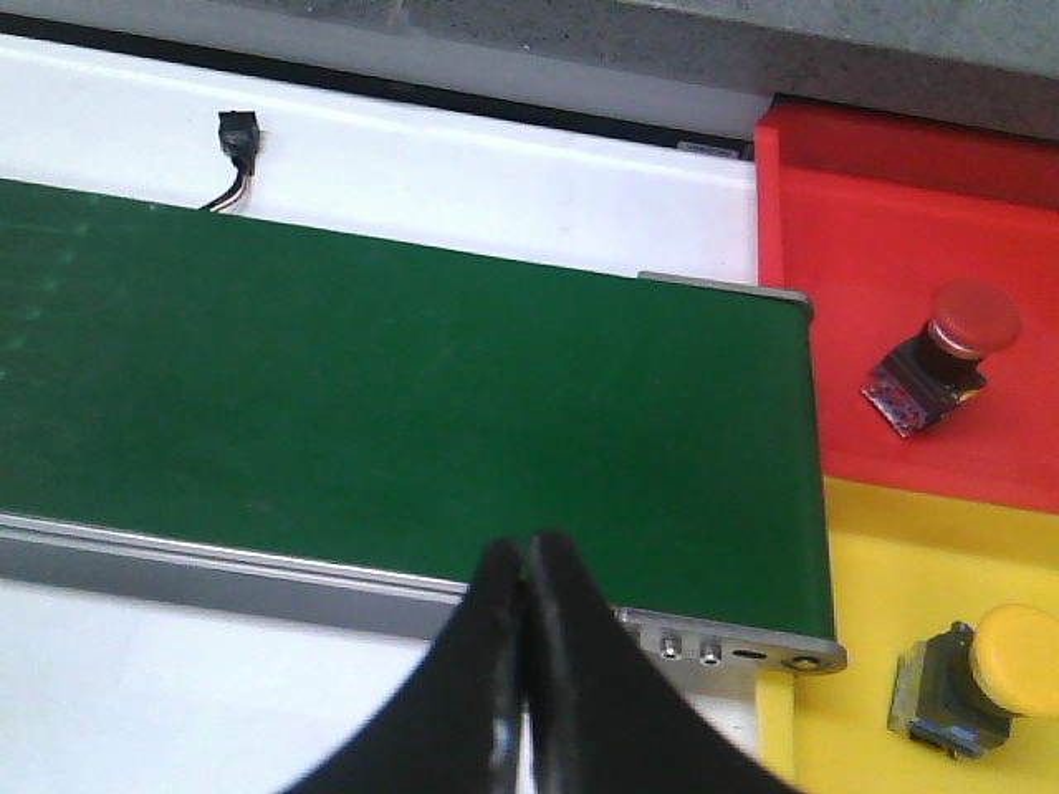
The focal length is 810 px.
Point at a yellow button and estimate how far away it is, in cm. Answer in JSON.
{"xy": [991, 670], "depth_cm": 27.3}
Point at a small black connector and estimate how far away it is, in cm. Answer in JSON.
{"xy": [237, 139], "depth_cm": 46.7}
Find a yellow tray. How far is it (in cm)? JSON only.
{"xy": [877, 564], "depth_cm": 36.6}
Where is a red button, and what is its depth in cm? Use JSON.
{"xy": [942, 354], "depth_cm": 36.5}
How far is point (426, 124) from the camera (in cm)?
50.5
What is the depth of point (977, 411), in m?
0.421
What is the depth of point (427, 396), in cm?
31.6
